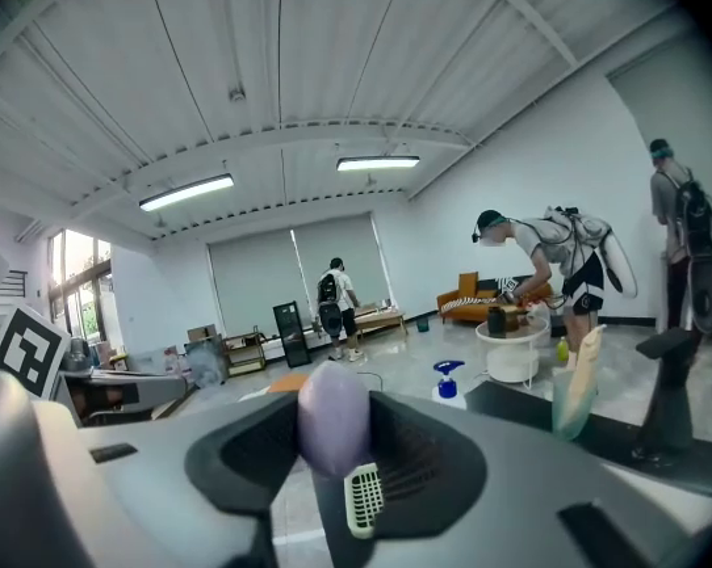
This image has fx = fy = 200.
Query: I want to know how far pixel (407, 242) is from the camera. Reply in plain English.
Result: Pixel (407, 242) appears at a camera distance of 160 in.
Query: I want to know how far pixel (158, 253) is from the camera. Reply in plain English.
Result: Pixel (158, 253) appears at a camera distance of 104 in.
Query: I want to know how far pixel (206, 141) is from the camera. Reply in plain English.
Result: Pixel (206, 141) appears at a camera distance of 56 in.
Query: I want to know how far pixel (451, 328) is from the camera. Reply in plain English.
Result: Pixel (451, 328) appears at a camera distance of 118 in.
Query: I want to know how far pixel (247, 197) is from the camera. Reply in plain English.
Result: Pixel (247, 197) appears at a camera distance of 107 in.
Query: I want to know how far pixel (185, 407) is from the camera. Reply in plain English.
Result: Pixel (185, 407) appears at a camera distance of 68 in.
